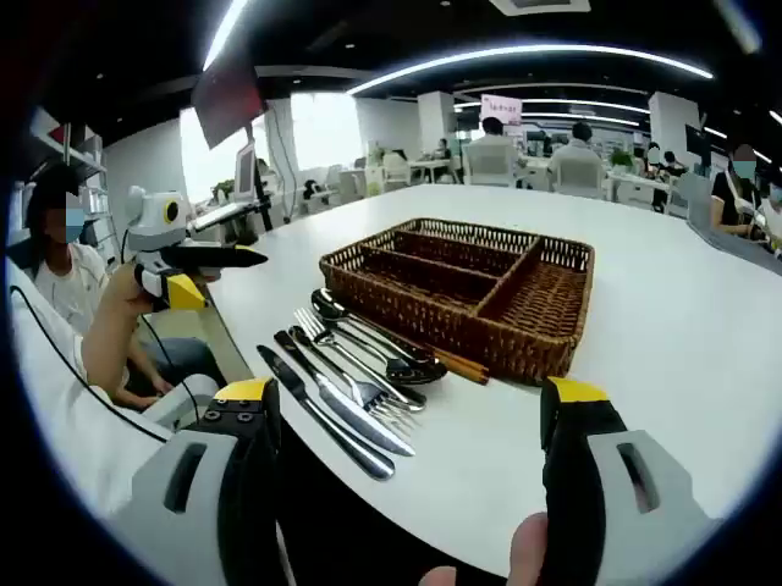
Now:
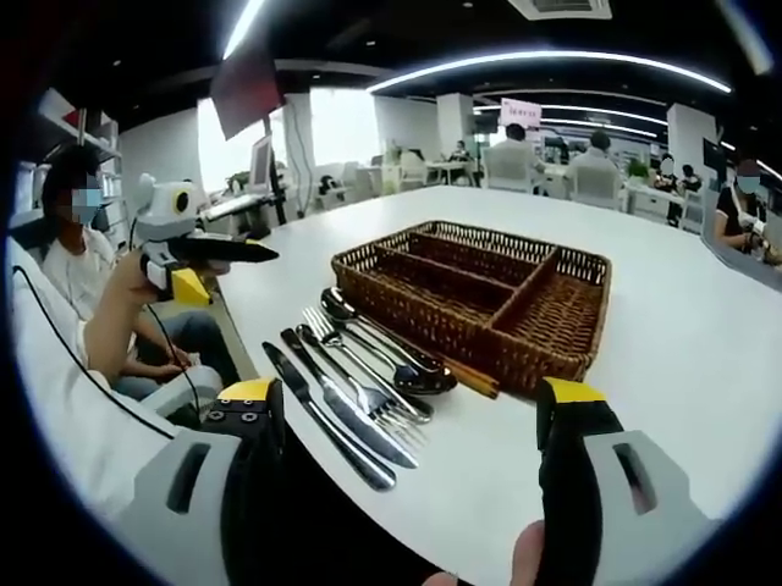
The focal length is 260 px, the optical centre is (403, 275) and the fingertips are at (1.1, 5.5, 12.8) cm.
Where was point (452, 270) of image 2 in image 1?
[437, 264]
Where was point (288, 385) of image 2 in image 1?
[285, 384]
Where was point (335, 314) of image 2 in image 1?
[325, 314]
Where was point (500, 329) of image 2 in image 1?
[485, 316]
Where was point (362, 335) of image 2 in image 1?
[353, 332]
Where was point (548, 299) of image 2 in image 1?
[533, 288]
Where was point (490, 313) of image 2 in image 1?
[476, 303]
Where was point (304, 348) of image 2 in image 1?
[298, 348]
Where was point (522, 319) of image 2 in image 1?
[508, 307]
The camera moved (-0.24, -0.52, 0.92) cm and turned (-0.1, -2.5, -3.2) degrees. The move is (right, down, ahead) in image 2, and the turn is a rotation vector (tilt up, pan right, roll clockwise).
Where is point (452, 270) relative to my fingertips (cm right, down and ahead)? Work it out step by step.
In image 1: (437, 264)
Lens distortion: small
Corrected for the turn = (437, 264) rotated by (0.1, 2.5, 3.2) degrees = (449, 266)
Shift in y = 266 - 270 = -4 px, too small to triangulate
Depth ~ 32.4 cm
Right of the camera = (x - centre x) * depth / focal length = (452 - 403) * 32.4 / 260 = 6.1 cm
Down from the camera = (y - centre y) * depth / focal length = (270 - 275) * 32.4 / 260 = -0.6 cm
Offset = (right, down, depth) - fingertips = (6.1, -0.6, 32.4) - (1.1, 5.5, 12.8) = (5.0, -6.1, 19.6) cm
Would closing now pinch that exact spot? no
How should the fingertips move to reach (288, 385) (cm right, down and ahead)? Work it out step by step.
In image 1: (285, 384)
Lens distortion: large, but it mostly cancels out here
Corrected for the turn = (285, 384) rotated by (0.1, 2.5, 3.2) degrees = (293, 375)
Shift in y = 375 - 385 = -10 px
Pixels from centre = 375 - 275 = 100 px
Depth = (focal length * move down - pixels from centre * move ahead) / shift = (260 * (-0.52) - 100 * 0.92) / (-10) = (-135.2 - 92) / (-10) = -227.2 / (-10) = 22.7 cm
Right of the camera ~ -11.6 cm
Down from the camera ~ 11.2 cm
Offset = (right, down, depth) - fingertips = (-11.6, 11.2, 22.7) - (1.1, 5.5, 12.8) = (-12.7, 5.7, 9.9) cm
Would closing now pinch that exact spot? no
